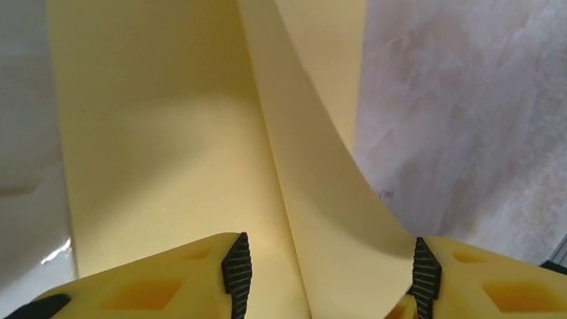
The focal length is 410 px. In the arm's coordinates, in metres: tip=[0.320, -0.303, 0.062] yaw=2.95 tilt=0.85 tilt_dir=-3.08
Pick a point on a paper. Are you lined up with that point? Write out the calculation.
Paper: pixel (169, 157)
Where the gripper would land if lowered vertically: (219, 191)
Gap right in the image ≈ -0.014 m
Gap up in the image ≈ 0.016 m
Image right, in the arm's axes = (cos(yaw), sin(yaw)) = (cos(2.95), sin(2.95)) = (-0.982, 0.190)
Image up, in the arm's axes = (-sin(yaw), cos(yaw)) = (-0.190, -0.982)
Move = gap right × image right + gap up × image up = -0.014 × (-0.982, 0.190) + 0.016 × (-0.190, -0.982) = (0.011, -0.018) m
New position = tip + move = (0.320, -0.303) + (0.011, -0.018) = (0.331, -0.321) m
Distance to move = √(0.011² + (-0.018)²) = 0.021 m
Lined up (within 0.02 m)? 0.021 ≥ 0.02, so no
